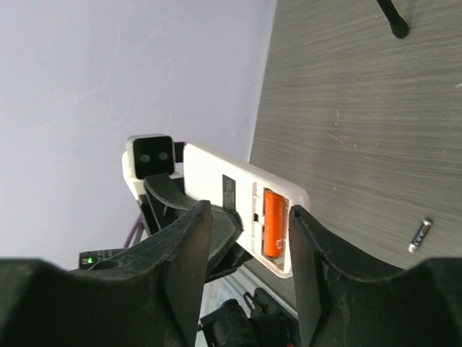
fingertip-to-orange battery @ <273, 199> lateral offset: Right by 13 mm
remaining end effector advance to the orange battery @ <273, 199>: 15 mm
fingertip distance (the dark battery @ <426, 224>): 285 mm
